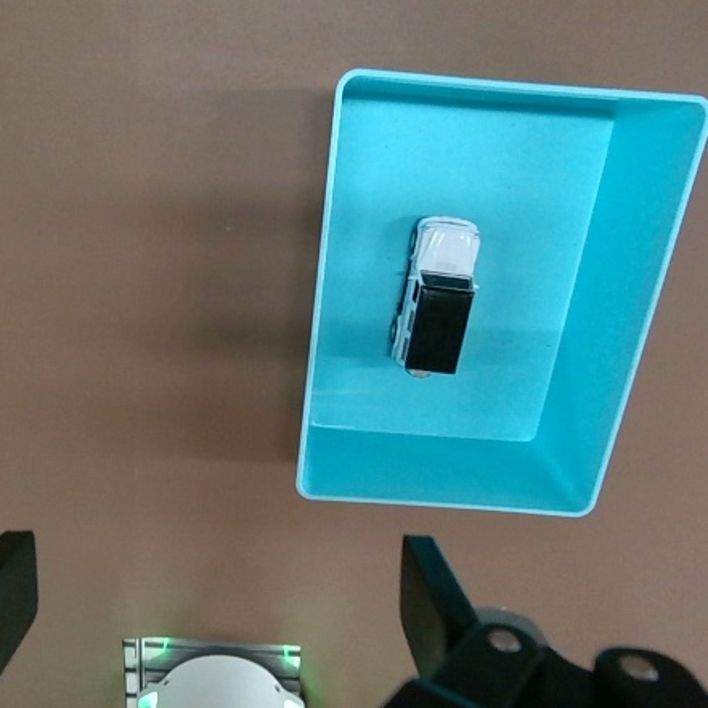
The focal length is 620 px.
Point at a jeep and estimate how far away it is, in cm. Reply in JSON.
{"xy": [437, 296], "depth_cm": 47.8}
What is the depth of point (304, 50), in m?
0.47
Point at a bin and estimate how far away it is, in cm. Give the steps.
Position in the image: (649, 289)
Opposite edges: (317, 278), (654, 312)
Span in the image = sqrt((654 - 317)^2 + (312 - 278)^2) = 339 px
Actual span: about 25.3 cm
Distance from the camera = focal length * actual span / span in the image = 620 * 25.3 / 339 = 46.3 cm
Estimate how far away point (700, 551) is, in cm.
62.8
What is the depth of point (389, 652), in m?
0.69
